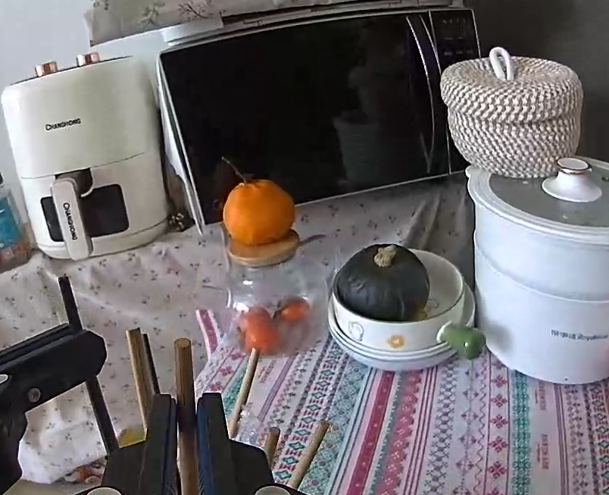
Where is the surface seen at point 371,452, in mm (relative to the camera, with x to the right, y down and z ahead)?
(70, 186, 404)

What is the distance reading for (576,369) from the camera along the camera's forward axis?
40.8 centimetres

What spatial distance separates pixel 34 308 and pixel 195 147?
369mm

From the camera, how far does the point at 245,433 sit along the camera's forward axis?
43.3 centimetres

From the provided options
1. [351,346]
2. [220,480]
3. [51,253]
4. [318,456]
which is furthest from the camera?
[51,253]

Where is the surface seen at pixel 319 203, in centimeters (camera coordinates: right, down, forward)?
(2.3, -6.4, 68.7)

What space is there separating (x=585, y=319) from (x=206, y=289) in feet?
1.737

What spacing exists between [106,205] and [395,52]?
1.523ft

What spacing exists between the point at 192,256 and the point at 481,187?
421 millimetres

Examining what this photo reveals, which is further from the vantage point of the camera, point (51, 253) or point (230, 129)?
point (51, 253)

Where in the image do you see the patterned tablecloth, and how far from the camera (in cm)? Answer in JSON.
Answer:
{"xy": [450, 462], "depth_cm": 38.1}

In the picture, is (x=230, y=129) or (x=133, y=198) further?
(x=133, y=198)

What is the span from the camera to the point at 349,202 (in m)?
0.699

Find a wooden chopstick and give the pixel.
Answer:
[183, 364]

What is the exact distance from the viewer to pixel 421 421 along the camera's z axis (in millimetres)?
429

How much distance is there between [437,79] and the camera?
1.987 ft

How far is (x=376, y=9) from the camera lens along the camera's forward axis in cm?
56.3

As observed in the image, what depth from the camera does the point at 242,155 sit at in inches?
23.55

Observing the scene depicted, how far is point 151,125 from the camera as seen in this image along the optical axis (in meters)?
0.665
